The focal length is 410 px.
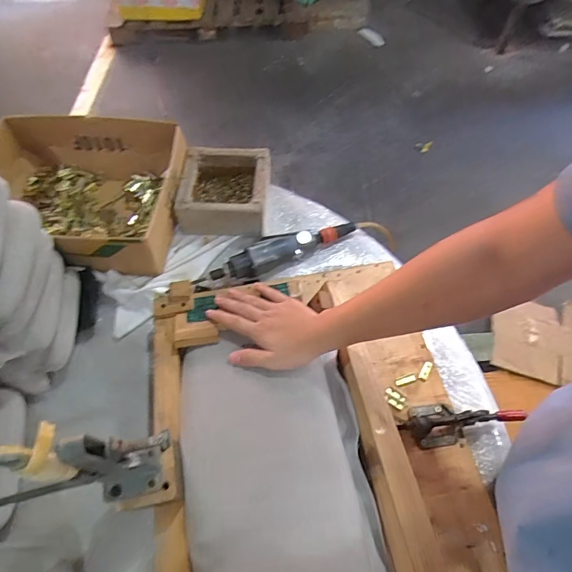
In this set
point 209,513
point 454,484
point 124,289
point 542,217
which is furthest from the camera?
point 124,289

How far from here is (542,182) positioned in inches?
77.57

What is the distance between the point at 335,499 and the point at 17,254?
52.3 centimetres

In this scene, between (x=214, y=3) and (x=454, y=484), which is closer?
(x=454, y=484)

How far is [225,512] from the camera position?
0.485m

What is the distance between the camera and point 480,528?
0.534 m

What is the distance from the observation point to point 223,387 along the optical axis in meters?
0.552

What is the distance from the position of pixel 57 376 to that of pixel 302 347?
404 mm

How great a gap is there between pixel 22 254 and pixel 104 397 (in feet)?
0.830

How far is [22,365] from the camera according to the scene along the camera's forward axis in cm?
58.9

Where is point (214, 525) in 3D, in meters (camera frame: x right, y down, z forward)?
(-0.084, 0.280, 0.477)

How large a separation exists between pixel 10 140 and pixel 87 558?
826 millimetres

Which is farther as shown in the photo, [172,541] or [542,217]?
[172,541]

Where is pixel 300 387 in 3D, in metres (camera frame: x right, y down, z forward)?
(0.019, 0.139, 0.567)

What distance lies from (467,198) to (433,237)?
28.1 cm

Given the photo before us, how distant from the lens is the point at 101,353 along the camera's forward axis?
66.6 centimetres

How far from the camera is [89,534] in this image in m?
0.539

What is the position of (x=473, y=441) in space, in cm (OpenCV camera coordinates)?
(26.4, 22.0, 59.4)

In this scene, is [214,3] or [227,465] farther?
[214,3]

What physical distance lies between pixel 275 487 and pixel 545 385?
1170 mm

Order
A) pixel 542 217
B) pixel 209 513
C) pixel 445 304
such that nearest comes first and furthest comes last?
pixel 542 217 → pixel 445 304 → pixel 209 513

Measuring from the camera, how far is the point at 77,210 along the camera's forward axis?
2.712ft

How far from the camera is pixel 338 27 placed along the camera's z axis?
2491 millimetres
